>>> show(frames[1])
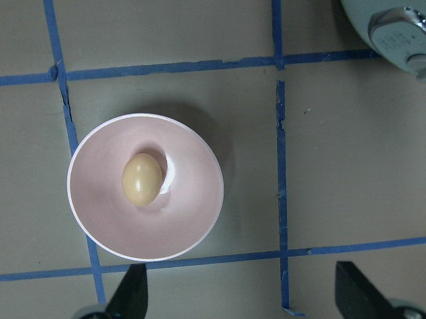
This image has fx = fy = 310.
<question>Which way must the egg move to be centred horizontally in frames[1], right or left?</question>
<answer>Right</answer>
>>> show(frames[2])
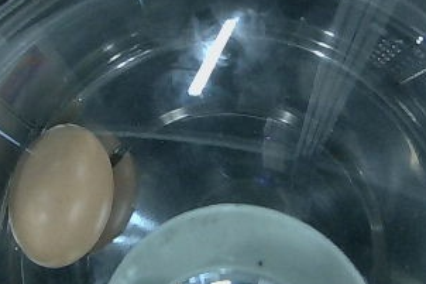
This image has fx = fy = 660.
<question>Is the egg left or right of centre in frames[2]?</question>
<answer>Left</answer>
